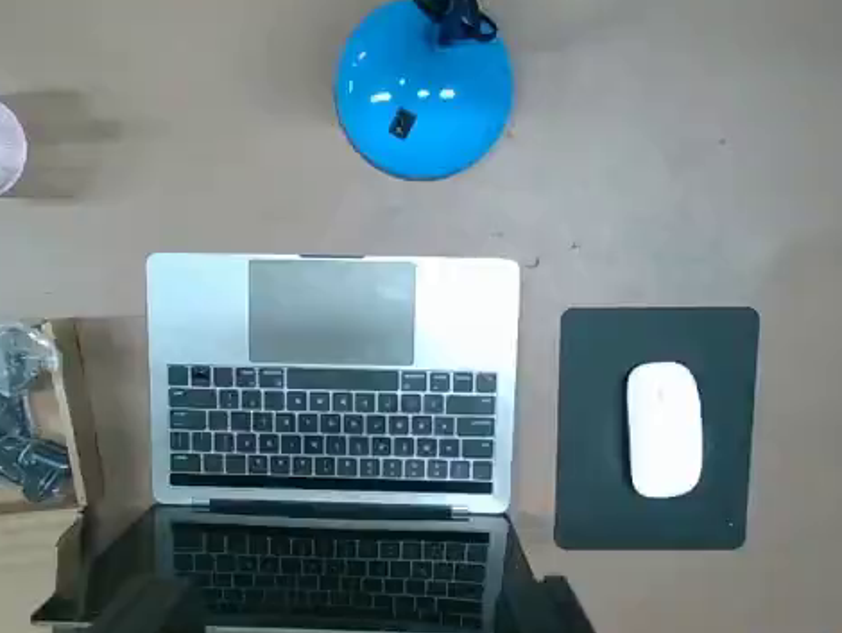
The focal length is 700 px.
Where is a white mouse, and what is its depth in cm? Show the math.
Position in the image: (663, 431)
Edge pixels: (661, 362), (669, 498)
Apparent span = sqrt((669 - 661)^2 + (498 - 362)^2) = 136 px
Physical span ≈ 11.3 cm
Depth = focal length * physical span / apparent span = 700 * 11.3 / 136 = 58.2 cm
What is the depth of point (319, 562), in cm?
48.6
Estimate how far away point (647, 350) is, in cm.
57.2
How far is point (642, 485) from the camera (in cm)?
57.0
